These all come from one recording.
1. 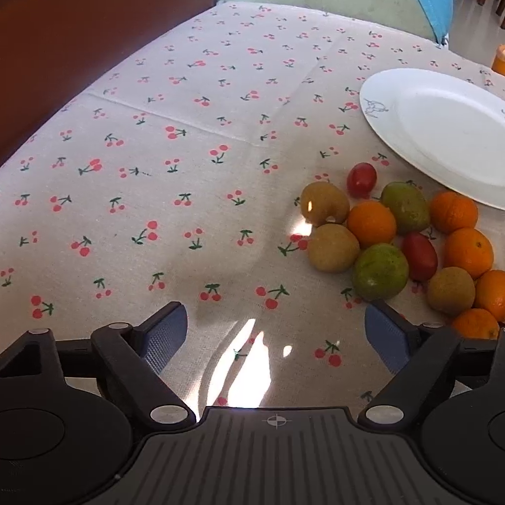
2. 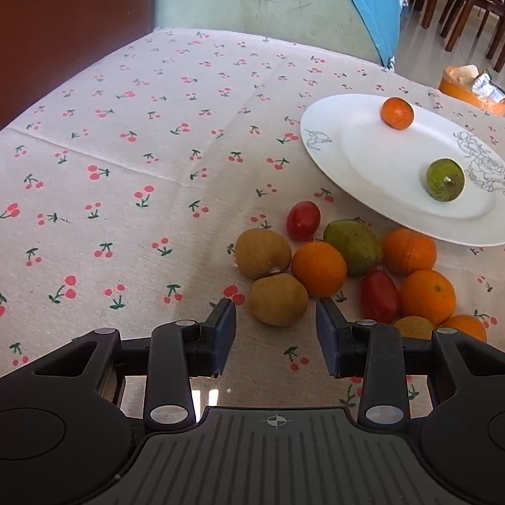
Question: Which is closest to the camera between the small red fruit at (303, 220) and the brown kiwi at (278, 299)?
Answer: The closer one is the brown kiwi.

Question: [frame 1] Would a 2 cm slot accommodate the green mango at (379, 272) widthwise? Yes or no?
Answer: No

